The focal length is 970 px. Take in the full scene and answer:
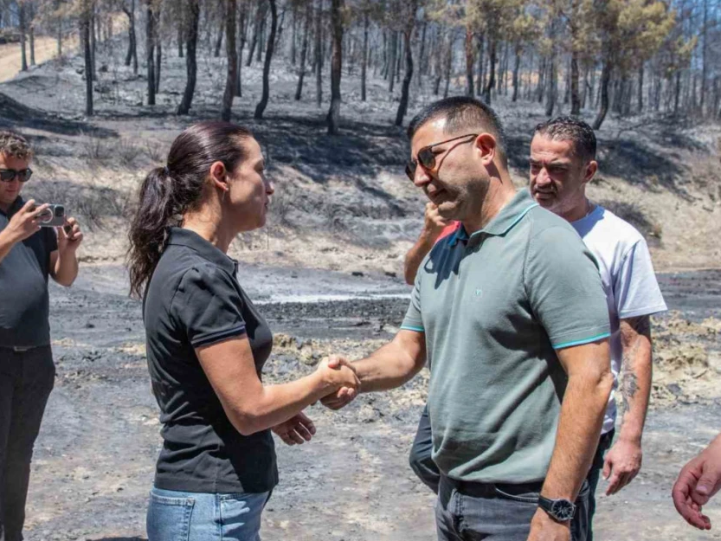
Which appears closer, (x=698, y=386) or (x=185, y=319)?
(x=185, y=319)

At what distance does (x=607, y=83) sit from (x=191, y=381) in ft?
141

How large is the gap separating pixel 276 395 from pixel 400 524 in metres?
3.34

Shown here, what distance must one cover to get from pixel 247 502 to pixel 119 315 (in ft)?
40.9

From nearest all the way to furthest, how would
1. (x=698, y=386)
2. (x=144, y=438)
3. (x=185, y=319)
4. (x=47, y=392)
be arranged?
1. (x=185, y=319)
2. (x=47, y=392)
3. (x=144, y=438)
4. (x=698, y=386)

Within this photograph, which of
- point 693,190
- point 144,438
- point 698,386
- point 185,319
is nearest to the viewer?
point 185,319

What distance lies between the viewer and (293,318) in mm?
14274

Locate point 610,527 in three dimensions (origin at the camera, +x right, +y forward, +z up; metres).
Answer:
(1.38, 5.41, -1.42)

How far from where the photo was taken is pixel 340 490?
608cm

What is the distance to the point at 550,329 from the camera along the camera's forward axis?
2.24 metres

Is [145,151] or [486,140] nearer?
[486,140]

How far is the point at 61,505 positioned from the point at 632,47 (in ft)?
139

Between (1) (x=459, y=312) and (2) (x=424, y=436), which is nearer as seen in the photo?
(1) (x=459, y=312)

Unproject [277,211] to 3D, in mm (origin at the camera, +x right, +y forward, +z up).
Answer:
(-2170, 25307, 1536)

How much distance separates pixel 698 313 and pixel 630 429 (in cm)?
1279

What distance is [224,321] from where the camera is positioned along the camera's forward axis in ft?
7.50

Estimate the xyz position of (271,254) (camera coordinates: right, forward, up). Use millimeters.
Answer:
(-2115, 22995, 369)

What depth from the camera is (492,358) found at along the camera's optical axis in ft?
7.70

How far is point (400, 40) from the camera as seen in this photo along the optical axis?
233 feet

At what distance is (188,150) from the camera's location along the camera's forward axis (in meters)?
2.52

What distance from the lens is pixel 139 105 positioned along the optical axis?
39.2 m

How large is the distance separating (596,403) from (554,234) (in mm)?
403

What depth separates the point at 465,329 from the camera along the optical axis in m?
2.38
